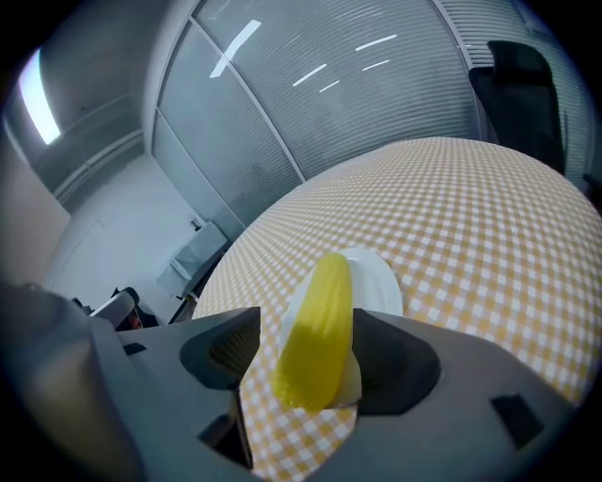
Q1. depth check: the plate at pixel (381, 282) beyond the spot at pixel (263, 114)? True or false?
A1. False

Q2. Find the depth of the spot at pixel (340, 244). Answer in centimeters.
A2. 23 centimeters

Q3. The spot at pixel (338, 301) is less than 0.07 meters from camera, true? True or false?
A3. False

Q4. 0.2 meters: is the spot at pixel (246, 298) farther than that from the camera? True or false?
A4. True

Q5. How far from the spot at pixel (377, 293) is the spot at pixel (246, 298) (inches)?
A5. 9 inches

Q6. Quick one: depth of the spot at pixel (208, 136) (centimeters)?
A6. 94 centimeters

